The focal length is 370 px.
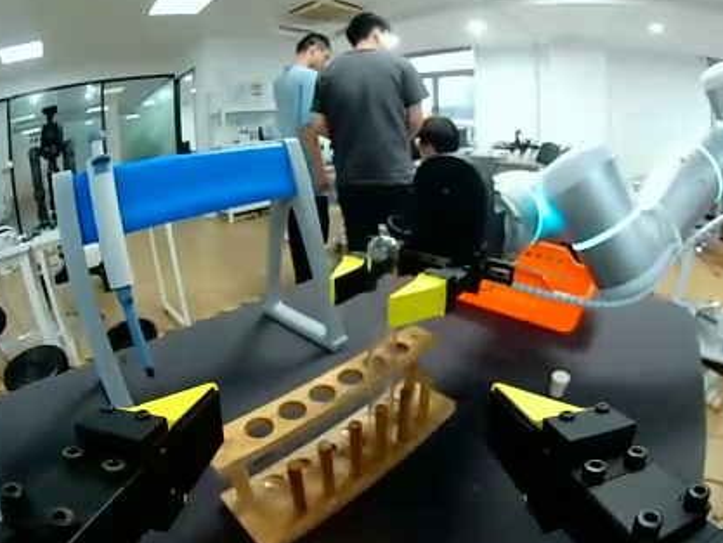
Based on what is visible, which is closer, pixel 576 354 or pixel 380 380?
pixel 380 380

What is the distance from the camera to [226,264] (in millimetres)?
3045

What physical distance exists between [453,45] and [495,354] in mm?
5844

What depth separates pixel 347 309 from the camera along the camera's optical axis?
596 mm

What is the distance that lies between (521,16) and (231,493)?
15.434 ft

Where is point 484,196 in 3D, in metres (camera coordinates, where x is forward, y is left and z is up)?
(0.270, -0.096, 0.057)

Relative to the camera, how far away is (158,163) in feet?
1.043

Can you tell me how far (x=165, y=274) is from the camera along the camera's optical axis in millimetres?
2855

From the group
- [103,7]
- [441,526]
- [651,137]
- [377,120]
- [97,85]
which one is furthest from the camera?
[97,85]

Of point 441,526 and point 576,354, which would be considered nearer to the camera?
point 441,526

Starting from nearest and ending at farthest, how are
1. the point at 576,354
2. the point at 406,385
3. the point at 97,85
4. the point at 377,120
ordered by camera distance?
the point at 406,385, the point at 576,354, the point at 377,120, the point at 97,85

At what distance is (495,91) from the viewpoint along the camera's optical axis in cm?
480.6

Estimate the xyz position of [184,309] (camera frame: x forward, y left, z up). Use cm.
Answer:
(189.7, 99.0, -22.2)

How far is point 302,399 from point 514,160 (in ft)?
14.068

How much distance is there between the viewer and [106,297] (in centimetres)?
240.8

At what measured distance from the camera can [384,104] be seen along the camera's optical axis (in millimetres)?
1318

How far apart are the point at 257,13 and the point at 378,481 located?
4.563 m

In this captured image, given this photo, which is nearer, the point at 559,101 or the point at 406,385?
the point at 406,385

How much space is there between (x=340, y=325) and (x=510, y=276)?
0.276m

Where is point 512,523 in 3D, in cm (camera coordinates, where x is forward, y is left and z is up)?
(23.0, -12.3, -20.6)

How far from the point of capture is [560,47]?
3.781m

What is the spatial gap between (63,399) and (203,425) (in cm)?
43.7

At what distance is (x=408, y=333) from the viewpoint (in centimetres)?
36.3
